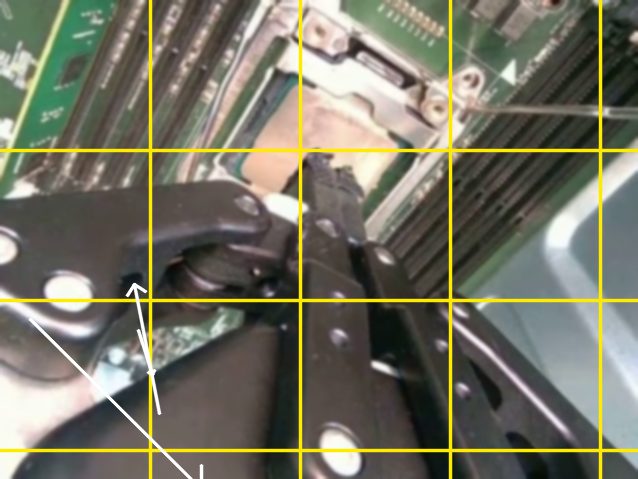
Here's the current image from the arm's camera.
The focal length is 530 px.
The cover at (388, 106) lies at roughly 169 mm from the camera.
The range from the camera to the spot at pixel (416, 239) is 207 mm.
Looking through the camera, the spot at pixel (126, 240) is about 81 mm away.
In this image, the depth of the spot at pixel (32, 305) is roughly 61 mm.
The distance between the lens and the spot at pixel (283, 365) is 77 mm.
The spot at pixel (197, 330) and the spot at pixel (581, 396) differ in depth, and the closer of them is the spot at pixel (581, 396).
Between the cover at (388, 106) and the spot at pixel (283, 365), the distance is 113 mm.
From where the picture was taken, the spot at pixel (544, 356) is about 184 mm away.
